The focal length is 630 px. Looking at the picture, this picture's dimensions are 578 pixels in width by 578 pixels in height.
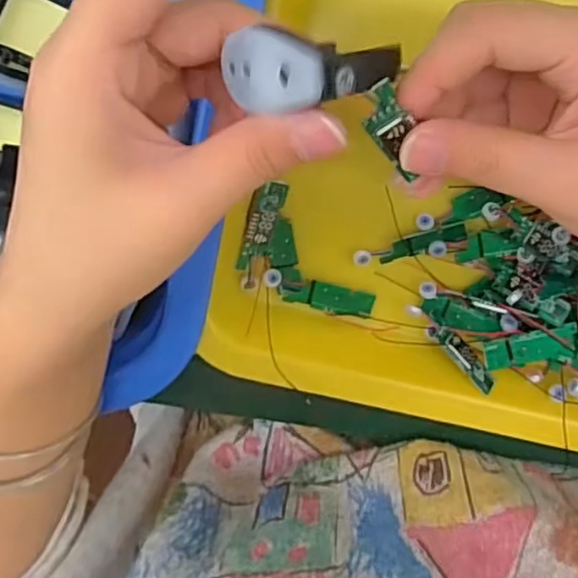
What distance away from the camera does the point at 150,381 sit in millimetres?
289

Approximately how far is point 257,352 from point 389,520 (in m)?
0.091

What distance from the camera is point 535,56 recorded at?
155mm

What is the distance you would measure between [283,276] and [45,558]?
0.143 m

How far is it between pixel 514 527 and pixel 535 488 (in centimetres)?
3.3

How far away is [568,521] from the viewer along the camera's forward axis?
0.270 meters

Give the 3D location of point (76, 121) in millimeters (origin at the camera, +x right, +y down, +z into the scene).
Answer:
(-52, -43, 162)

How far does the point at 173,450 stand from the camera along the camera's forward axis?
37.0 centimetres

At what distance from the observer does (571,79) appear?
15.8cm

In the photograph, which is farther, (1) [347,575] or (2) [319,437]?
(2) [319,437]

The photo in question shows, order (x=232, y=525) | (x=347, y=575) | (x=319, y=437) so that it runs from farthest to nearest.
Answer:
(x=319, y=437) > (x=232, y=525) > (x=347, y=575)

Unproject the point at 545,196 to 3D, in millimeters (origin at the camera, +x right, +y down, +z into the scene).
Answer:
(74, -26, 172)

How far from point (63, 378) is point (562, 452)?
0.680 ft

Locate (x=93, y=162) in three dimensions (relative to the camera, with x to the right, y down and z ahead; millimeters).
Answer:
(-48, -33, 166)

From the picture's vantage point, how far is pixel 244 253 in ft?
0.951

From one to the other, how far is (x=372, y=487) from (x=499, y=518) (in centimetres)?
6.0

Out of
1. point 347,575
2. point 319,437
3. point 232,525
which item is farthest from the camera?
point 319,437

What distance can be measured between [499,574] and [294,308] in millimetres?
131

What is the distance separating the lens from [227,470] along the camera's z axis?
35.0cm

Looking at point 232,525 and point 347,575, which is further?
point 232,525

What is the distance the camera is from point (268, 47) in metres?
0.152

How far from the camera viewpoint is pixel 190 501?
0.318 metres
